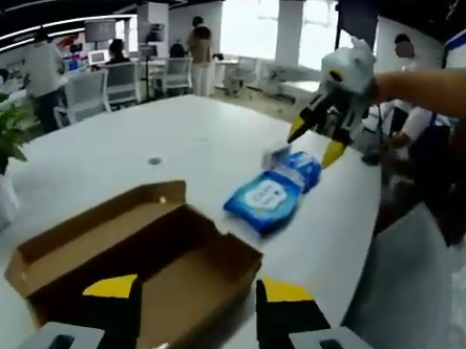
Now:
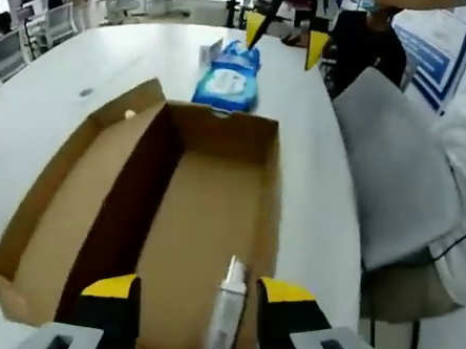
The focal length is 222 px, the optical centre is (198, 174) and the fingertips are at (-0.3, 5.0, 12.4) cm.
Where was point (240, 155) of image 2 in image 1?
[225, 269]
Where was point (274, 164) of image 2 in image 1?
[247, 288]
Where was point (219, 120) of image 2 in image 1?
[219, 234]
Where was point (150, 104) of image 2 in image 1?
[176, 199]
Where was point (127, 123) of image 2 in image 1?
[157, 206]
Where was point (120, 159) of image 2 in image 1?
[127, 232]
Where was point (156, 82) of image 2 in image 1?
[184, 184]
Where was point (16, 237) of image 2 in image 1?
[44, 243]
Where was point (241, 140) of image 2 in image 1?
[229, 257]
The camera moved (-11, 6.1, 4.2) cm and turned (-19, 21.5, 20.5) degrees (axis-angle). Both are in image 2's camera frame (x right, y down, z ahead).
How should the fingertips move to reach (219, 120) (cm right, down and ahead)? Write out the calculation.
Match in image 1: (219, 234)
Lens distortion: small
With the camera's turn undone = (219, 234) rotated by (19, -21.5, -20.5) degrees = (142, 164)
Parallax in x = 142 - 219 = -77 px
Pixels from centre = 142 - 198 = -56 px
Depth = (focal length * move right - pixels from centre * move ahead) / parallax = (222 * (-11) - (-56) * 4.2) / (-77) = (-2442 - (-235.2)) / (-77) = -2206.8 / (-77) = 28.7 cm
Right of the camera ~ 2.8 cm
Down from the camera ~ -7.2 cm
Offset = (right, down, depth) - fingertips = (2.8, -7.2, 28.7) - (-0.3, 5.0, 12.4) = (3.1, -12.2, 16.3) cm
Would the fingertips close on that exact spot? no
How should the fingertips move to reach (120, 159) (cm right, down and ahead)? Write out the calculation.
Match in image 1: (127, 232)
Lens distortion: small
With the camera's turn undone = (127, 232) rotated by (19, -21.5, -20.5) degrees = (43, 202)
Parallax in x = 43 - 120 = -77 px
Pixels from centre = 43 - 198 = -155 px
Depth = (focal length * move right - pixels from centre * move ahead) / parallax = (222 * (-11) - (-155) * 4.2) / (-77) = (-2442 - (-651)) / (-77) = -1791 / (-77) = 23.3 cm
Right of the camera ~ -8.6 cm
Down from the camera ~ -1.6 cm
Offset = (right, down, depth) - fingertips = (-8.6, -1.6, 23.3) - (-0.3, 5.0, 12.4) = (-8.3, -6.6, 10.9) cm
Would the fingertips close on that exact spot? no
